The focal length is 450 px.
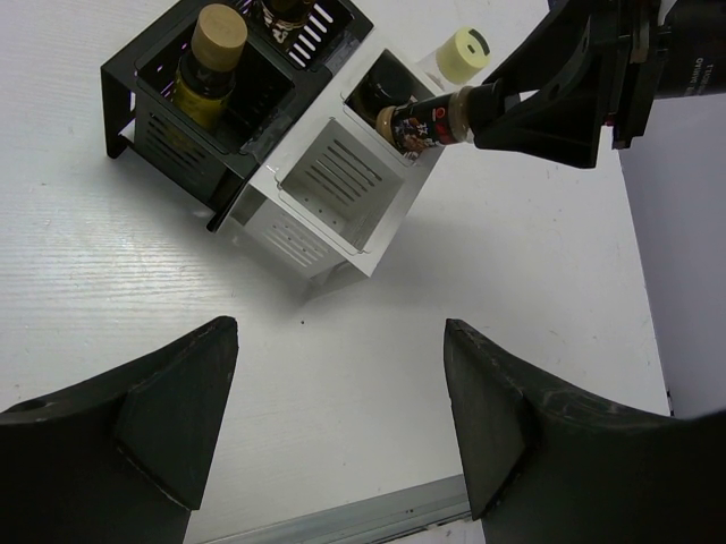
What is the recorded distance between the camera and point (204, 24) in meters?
0.25

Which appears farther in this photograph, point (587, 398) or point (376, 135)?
point (376, 135)

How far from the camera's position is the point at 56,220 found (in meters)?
0.35

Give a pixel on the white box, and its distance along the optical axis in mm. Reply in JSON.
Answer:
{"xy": [330, 193], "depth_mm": 419}

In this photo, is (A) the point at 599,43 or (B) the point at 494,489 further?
(A) the point at 599,43

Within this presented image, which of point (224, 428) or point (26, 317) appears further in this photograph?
point (224, 428)

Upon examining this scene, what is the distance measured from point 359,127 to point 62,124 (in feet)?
0.81

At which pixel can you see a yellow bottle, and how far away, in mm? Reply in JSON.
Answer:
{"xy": [210, 62], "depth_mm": 267}

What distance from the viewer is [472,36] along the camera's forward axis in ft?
1.50

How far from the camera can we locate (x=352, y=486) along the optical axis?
0.42 m

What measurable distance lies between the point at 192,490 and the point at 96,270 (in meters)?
0.30

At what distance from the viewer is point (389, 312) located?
0.48m

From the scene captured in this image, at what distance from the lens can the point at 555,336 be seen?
586 millimetres

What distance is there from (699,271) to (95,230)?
816 mm

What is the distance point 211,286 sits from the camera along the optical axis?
397 millimetres

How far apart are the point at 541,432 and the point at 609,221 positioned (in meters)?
0.73

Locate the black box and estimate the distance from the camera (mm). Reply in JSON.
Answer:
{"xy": [153, 129], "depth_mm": 320}

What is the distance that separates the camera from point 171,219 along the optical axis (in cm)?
39.2

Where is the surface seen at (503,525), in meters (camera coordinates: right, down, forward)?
(0.030, 0.050, 0.089)

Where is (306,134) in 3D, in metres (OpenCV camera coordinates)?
(-0.034, -0.102, 0.320)
